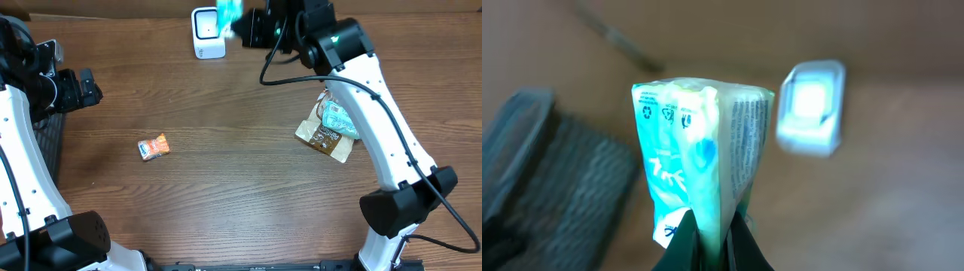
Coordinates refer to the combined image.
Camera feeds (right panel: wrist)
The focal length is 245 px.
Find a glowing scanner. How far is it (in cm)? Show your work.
Location: (812, 117)
Edge pixels: (807, 154), (814, 60)
Apparent size = sqrt((814 - 807)**2 + (154 - 60)**2) = 94 px
True size ~ 16.1 cm
Distance from the camera = focal length * true size / apparent size = 245 * 16.1 / 94 = 42.0 cm
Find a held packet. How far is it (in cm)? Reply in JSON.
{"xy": [681, 154], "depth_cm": 7.7}
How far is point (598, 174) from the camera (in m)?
0.541
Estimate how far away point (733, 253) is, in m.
0.069
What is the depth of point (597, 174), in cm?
54.0
